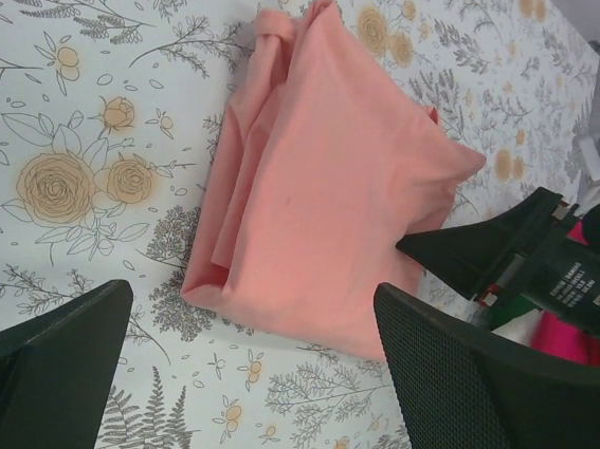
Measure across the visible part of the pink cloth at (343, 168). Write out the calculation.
Physical size: about 19.8 cm
Edges: (289, 335), (378, 65)
Size in the image = sqrt((378 - 289)^2 + (335 - 65)^2) = 284 px
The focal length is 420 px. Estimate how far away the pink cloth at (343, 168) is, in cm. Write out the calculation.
Depth = focal length * physical size / size in the image = 420 * 19.8 / 284 = 29.3 cm
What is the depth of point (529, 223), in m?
0.299
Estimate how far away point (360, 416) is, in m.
0.388
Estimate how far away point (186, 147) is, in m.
0.267
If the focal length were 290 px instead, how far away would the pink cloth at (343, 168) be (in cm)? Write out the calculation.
Depth = focal length * physical size / size in the image = 290 * 19.8 / 284 = 20.2 cm
